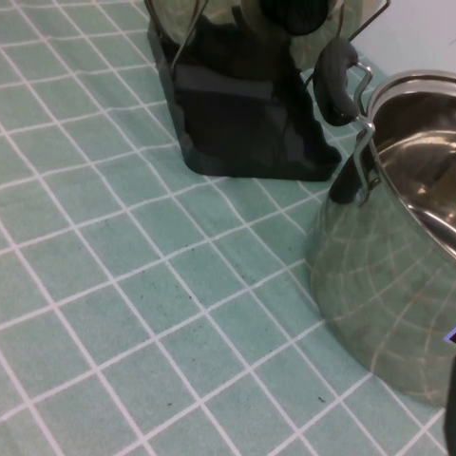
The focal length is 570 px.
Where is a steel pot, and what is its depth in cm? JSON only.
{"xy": [394, 279], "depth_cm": 34.3}
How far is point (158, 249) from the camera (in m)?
0.395
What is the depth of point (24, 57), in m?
0.469
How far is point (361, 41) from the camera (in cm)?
68.3
